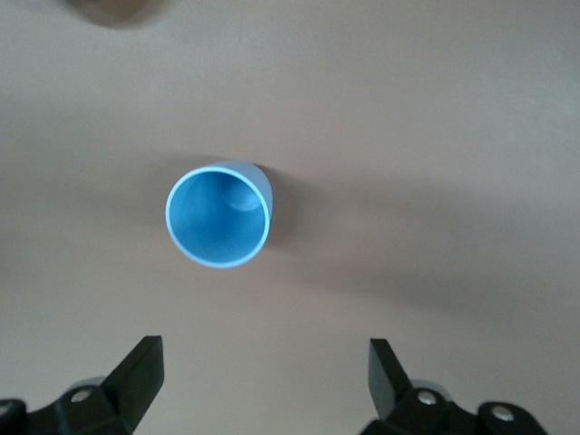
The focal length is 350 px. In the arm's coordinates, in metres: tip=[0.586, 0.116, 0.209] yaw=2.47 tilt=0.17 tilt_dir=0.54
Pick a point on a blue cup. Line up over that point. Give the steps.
Blue cup: pixel (218, 208)
Where the gripper would land: (292, 219)
Offset right in the image ≈ -0.071 m
Offset up in the image ≈ 0.017 m
Image right, in the arm's axes = (cos(yaw), sin(yaw)) = (cos(2.47), sin(2.47)) = (-0.783, 0.622)
Image up, in the arm's axes = (-sin(yaw), cos(yaw)) = (-0.622, -0.783)
Move = offset right * image right + offset up * image up = -0.071 * (-0.783, 0.622) + 0.017 * (-0.622, -0.783) = (0.045, -0.057) m
Target = tip + move = (0.586, 0.116) + (0.045, -0.057) = (0.631, 0.059) m
Length of the move = sqrt(0.045^2 + (-0.057)^2) = 0.073 m
Lined up before the move (within 0.02 m)? 0.073 >= 0.02, so no
